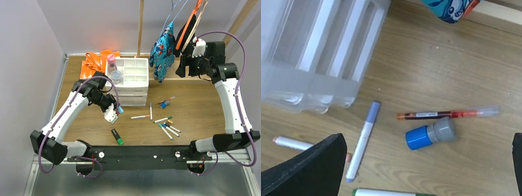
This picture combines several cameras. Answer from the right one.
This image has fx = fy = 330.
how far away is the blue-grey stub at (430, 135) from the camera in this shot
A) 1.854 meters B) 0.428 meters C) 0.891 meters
B
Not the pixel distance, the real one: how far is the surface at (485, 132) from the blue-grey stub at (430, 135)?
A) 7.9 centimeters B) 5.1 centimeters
A
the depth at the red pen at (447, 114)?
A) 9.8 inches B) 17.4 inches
B
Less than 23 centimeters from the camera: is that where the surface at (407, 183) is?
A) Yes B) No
B
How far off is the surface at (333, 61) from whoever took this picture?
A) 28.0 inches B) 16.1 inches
B
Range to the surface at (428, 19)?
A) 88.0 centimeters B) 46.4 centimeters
B
